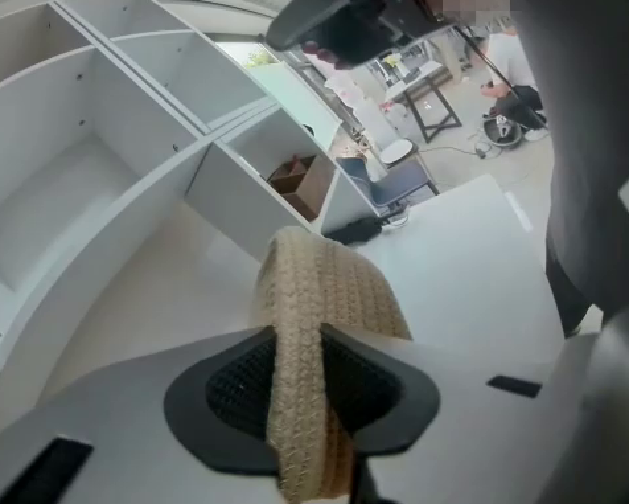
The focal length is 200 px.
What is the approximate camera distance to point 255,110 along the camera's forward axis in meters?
0.36

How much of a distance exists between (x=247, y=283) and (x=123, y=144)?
1.628 ft

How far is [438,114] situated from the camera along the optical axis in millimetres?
2172

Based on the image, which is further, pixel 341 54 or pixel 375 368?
pixel 341 54

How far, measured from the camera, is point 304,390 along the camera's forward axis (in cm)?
9.6

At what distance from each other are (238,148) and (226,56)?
0.26 metres

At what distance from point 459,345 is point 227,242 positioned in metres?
0.63

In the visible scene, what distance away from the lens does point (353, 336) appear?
9.9 cm

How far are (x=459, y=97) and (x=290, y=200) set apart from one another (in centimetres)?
364.5

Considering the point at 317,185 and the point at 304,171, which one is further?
the point at 304,171

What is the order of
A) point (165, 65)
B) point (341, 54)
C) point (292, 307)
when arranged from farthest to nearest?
point (165, 65) > point (341, 54) > point (292, 307)

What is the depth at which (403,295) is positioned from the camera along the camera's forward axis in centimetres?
44.6

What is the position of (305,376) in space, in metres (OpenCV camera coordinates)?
(-0.004, 0.067, 0.100)

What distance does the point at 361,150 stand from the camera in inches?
66.31

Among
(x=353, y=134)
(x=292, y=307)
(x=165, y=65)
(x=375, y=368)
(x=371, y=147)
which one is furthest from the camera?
(x=353, y=134)

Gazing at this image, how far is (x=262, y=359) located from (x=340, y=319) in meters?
0.05

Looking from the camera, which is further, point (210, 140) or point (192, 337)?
point (192, 337)

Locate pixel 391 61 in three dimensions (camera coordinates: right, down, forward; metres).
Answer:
(1.021, -2.322, 1.761)

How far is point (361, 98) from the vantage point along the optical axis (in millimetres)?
2005

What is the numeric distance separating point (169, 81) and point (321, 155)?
1.725ft

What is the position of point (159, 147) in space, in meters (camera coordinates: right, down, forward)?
(-0.286, -0.189, 0.275)

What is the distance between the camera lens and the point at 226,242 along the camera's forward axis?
1.898 feet

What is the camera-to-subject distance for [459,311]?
341mm
